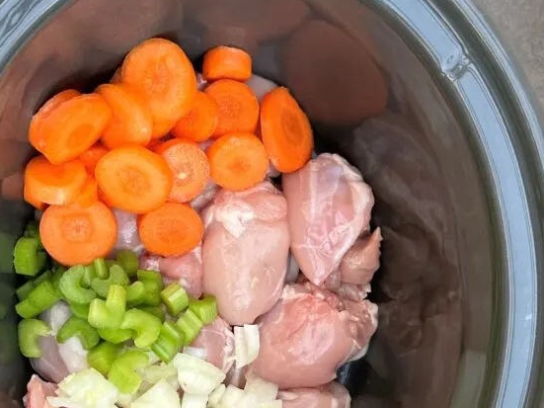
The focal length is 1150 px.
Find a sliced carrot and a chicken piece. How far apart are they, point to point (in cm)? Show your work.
Sliced carrot: pixel (162, 80), depth ≈ 48.2 cm
Chicken piece: pixel (246, 251), depth ≈ 49.9 cm
Offset across the image ≈ 7.9 cm
Depth offset = 49.9 − 48.2 = 1.7 cm
Straight-line distance = √(offset across the image² + depth offset²) = √(7.9² + 1.7²) = 8.1 cm
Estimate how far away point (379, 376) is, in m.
0.517
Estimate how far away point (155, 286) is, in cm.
50.2
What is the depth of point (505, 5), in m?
0.581
